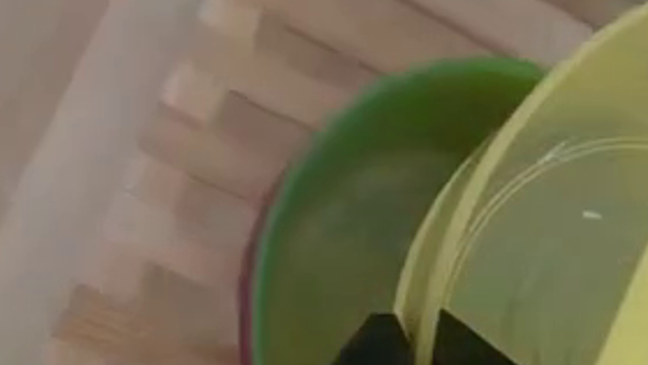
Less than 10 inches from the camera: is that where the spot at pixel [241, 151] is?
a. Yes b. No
a
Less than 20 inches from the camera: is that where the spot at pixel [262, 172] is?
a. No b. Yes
b
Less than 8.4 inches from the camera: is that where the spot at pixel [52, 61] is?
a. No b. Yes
a
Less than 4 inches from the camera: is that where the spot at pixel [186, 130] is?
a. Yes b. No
b
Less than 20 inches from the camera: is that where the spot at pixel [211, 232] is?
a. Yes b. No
a
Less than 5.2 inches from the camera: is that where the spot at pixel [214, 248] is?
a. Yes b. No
b
